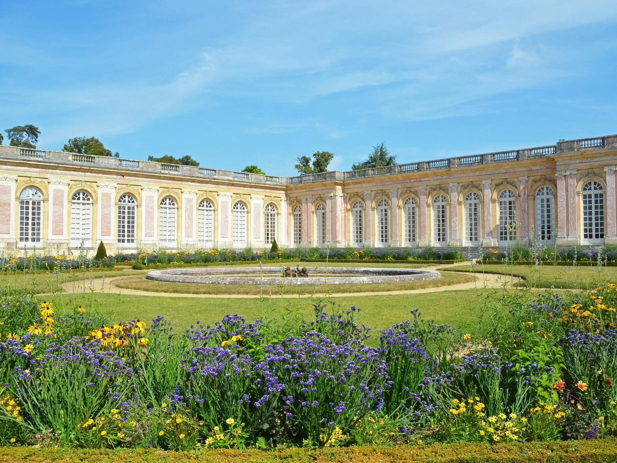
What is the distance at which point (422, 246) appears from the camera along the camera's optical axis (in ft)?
107

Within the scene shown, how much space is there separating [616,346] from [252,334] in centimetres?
339

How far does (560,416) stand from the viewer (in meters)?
3.98

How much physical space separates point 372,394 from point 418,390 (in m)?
0.81

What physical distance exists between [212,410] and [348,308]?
6.07 meters

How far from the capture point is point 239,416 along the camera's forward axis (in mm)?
3787

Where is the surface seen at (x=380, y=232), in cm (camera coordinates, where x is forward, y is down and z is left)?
(3518, 7, -507)

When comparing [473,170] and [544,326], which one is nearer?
[544,326]

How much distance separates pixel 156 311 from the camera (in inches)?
381

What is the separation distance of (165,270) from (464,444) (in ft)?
58.6

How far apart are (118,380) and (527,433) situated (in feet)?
11.1

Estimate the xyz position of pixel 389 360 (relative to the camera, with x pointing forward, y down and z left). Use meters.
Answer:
(4.69, 1.22, -0.76)

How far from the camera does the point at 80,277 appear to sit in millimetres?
16900

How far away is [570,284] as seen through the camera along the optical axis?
1237 centimetres

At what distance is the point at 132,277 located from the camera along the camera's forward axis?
62.2 feet

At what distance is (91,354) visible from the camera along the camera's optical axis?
4215 mm

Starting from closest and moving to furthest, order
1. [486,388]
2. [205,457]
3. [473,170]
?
[205,457], [486,388], [473,170]

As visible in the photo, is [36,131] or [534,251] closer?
[534,251]

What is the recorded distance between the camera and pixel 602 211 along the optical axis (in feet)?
85.8

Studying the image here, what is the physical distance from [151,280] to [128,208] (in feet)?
55.7

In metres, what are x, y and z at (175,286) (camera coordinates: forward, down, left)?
(14.28, 1.58, 3.85)

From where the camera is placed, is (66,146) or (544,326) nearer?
(544,326)

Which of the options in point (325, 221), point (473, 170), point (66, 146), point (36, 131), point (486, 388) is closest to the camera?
point (486, 388)
